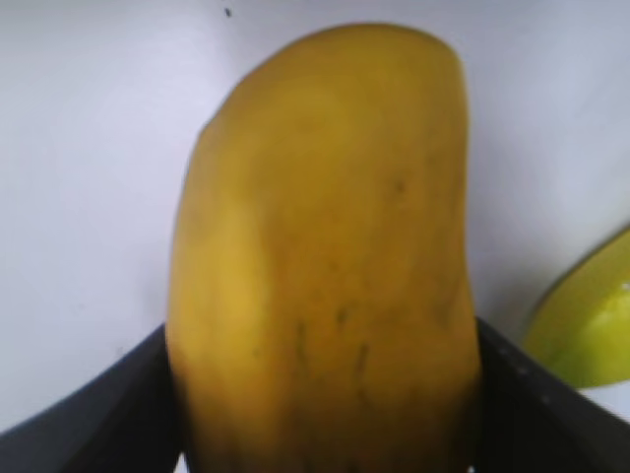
farther one between the spot at 121,453 and the spot at 483,96: The spot at 483,96
farther target (the spot at 238,434, the spot at 576,226): The spot at 576,226
spatial distance the spot at 576,226 to the spot at 121,453: 14cm
the spot at 101,440 observed depth: 7cm
d(the spot at 483,96, the spot at 238,434): 11cm
